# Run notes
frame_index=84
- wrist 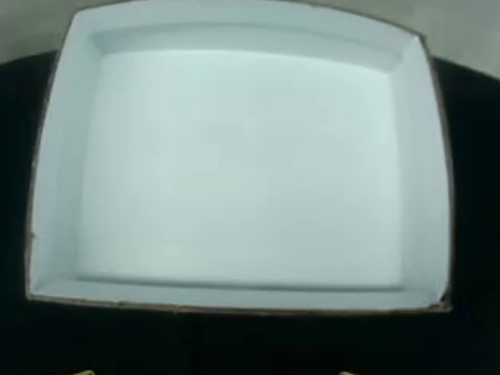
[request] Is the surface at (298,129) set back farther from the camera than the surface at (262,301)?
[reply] Yep
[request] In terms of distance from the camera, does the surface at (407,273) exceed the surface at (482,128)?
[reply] Nope
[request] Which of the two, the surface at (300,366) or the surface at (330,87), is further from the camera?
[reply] The surface at (330,87)
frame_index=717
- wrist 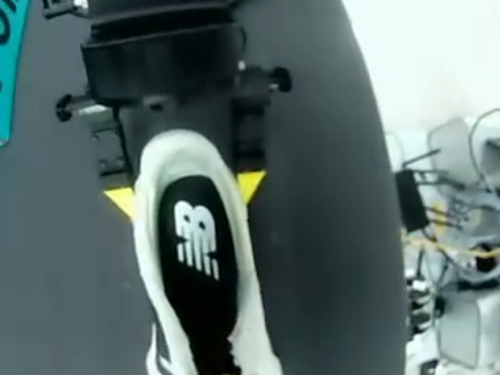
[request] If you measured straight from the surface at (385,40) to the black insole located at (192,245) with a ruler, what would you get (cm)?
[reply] About 138.6 cm
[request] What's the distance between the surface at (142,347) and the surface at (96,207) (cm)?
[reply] About 13.7 cm
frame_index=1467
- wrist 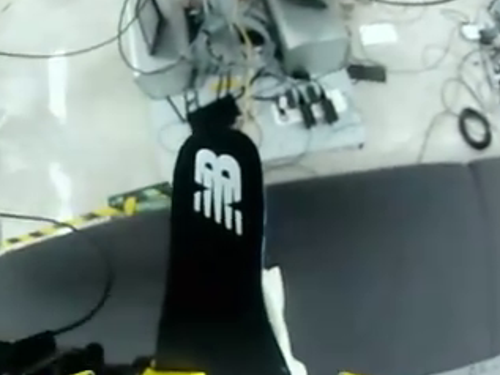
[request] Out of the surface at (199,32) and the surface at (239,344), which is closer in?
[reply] The surface at (239,344)
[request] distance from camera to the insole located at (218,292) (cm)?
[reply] About 18.8 cm
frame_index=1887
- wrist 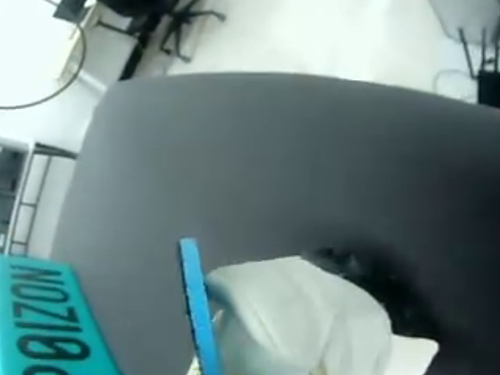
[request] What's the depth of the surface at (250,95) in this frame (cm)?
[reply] About 32.0 cm
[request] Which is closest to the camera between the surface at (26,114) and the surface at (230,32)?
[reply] The surface at (230,32)
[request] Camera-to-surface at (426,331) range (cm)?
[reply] About 15.1 cm
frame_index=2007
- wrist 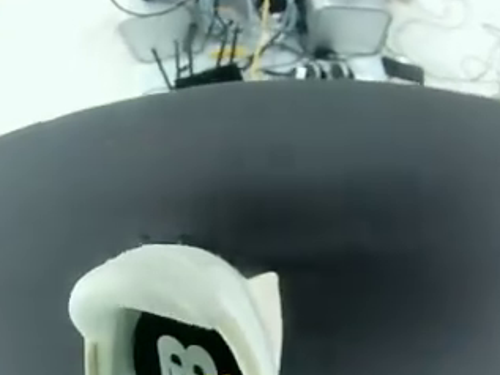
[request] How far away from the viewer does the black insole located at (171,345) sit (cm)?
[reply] About 14.0 cm
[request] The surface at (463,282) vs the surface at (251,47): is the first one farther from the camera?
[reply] Nope
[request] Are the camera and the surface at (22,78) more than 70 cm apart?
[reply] Yep
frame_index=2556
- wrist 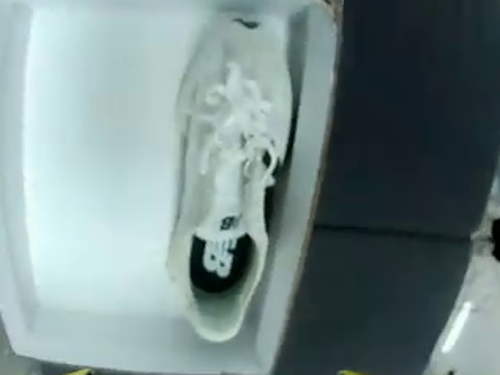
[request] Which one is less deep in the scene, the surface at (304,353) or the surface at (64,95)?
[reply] The surface at (64,95)
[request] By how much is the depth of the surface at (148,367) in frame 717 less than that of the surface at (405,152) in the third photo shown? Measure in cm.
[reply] 103.4 cm
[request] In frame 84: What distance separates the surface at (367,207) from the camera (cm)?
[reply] About 36.4 cm
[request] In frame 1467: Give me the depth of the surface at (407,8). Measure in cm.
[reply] About 140.2 cm
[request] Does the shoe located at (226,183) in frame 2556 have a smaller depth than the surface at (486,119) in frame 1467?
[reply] Yep
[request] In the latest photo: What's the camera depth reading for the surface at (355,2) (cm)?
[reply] About 33.7 cm
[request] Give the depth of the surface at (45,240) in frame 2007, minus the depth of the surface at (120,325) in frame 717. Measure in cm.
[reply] -5.5 cm
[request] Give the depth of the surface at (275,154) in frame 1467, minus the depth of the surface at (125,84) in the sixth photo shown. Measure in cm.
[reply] 90.2 cm
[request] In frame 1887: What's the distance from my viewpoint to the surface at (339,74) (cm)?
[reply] About 125.0 cm
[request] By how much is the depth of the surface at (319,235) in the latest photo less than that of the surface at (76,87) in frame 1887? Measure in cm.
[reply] 212.0 cm
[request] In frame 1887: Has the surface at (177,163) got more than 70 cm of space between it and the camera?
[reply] Nope
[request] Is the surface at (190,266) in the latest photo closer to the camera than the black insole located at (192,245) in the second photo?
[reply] Nope
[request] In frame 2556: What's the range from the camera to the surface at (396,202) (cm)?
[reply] About 40.9 cm
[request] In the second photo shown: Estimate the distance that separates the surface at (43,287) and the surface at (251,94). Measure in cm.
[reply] About 25.6 cm
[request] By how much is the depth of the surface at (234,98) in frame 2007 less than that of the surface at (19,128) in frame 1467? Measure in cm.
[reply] 129.2 cm
